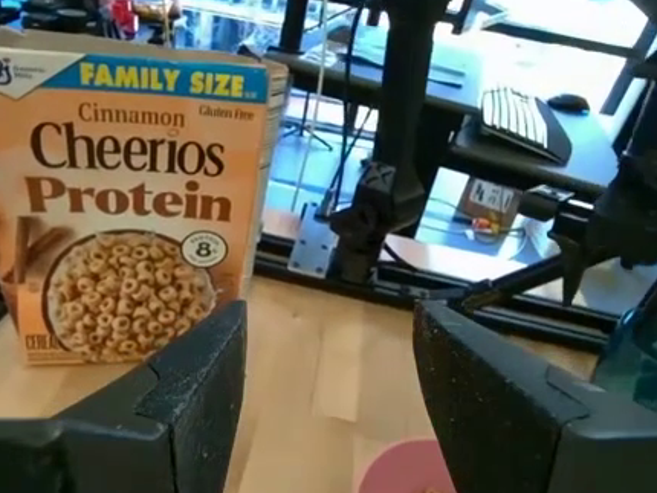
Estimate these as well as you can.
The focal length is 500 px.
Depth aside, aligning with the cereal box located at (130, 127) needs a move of 4.9 inches to the left and 0.1 inches up.
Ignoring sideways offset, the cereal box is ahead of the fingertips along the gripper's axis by 10.9 inches.
